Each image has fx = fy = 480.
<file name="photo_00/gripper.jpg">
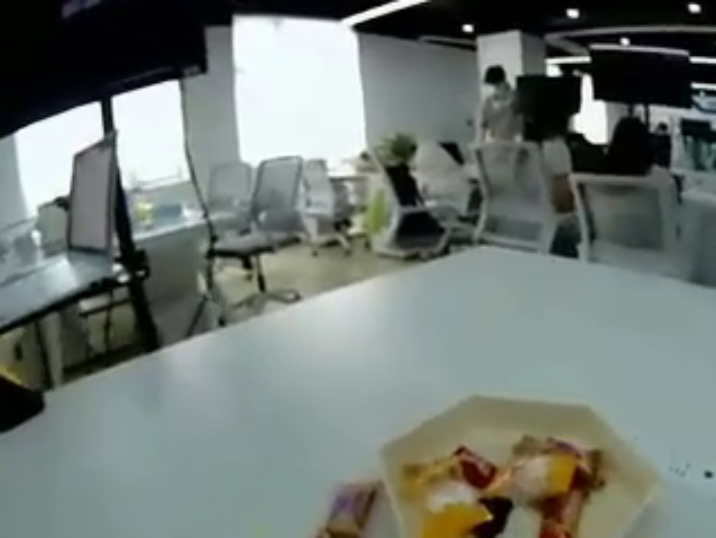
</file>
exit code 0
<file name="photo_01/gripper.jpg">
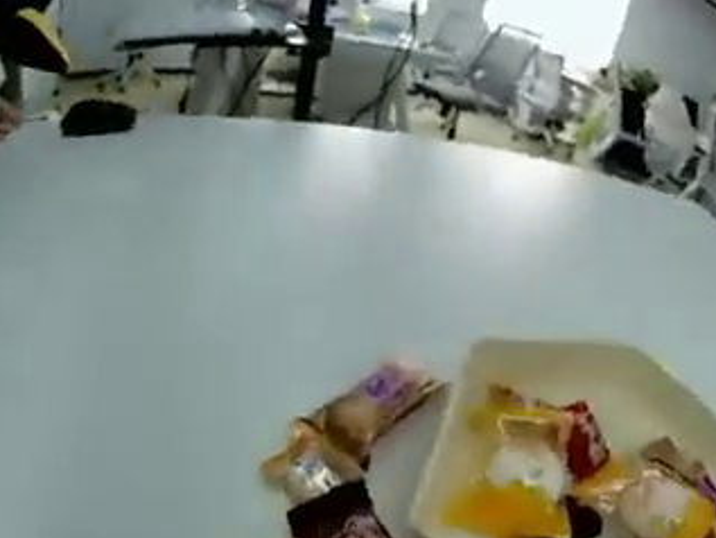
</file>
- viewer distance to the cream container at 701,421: 218 mm
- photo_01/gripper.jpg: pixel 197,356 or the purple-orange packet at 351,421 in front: The purple-orange packet at 351,421
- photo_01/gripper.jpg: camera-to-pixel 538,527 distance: 158 mm
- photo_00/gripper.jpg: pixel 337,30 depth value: 5487 mm
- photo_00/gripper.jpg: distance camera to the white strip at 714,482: 288 mm
